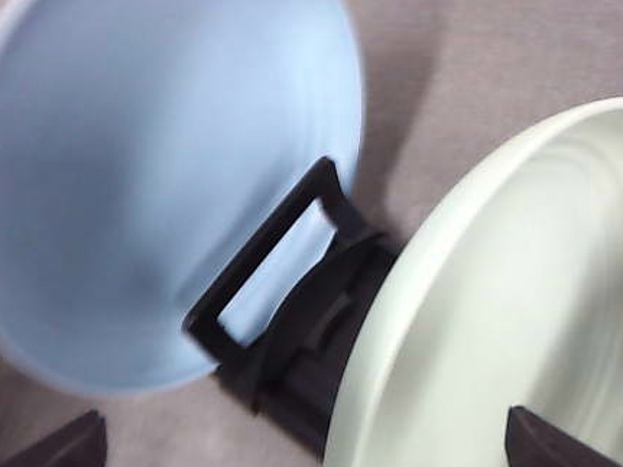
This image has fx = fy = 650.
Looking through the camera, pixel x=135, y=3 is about 245 millimeters away.
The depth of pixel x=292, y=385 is 324 millimeters.
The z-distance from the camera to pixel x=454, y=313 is 200 millimeters.
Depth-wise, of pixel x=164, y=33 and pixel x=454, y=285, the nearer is pixel x=454, y=285.
